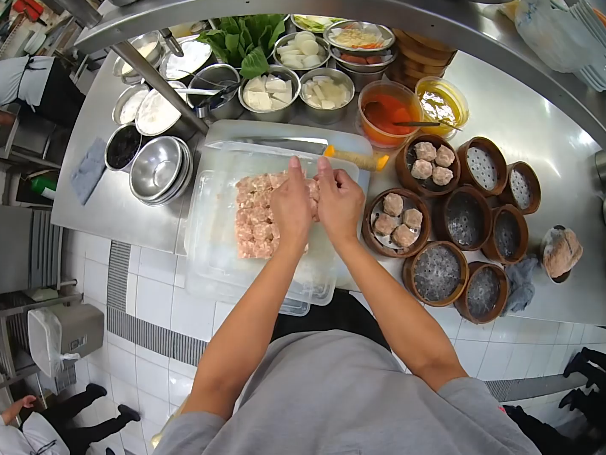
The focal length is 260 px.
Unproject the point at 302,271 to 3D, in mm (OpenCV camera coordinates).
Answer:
(-1, 92, 549)

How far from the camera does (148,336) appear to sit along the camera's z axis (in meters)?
1.392

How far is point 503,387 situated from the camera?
1242mm

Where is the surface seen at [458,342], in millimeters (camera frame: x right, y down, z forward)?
(991, 690, 1313)

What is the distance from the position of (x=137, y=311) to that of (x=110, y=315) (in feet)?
0.898

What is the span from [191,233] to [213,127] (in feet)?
0.868

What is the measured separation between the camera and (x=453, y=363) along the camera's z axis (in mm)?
283

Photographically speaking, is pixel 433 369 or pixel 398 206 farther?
pixel 398 206

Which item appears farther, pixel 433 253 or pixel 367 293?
pixel 433 253

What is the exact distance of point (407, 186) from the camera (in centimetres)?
54.1

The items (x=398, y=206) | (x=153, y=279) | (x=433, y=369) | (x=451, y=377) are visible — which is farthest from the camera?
(x=153, y=279)

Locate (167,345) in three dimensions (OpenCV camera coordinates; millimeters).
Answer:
(-867, 730, 1379)

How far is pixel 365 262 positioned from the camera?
0.388 meters

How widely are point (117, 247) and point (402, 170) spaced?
5.666 ft

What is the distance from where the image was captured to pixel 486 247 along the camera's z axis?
52.6cm

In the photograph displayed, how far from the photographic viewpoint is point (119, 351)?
4.341 feet

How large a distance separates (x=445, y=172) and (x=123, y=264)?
1801mm

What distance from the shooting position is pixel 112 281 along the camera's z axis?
1420 mm

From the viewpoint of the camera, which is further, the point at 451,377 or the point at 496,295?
the point at 496,295

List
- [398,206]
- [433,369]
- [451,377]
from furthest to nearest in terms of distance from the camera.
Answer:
[398,206]
[433,369]
[451,377]

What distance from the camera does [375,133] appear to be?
0.587m

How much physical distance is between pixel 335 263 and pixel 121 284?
157.2cm

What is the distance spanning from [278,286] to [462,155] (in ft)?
1.660
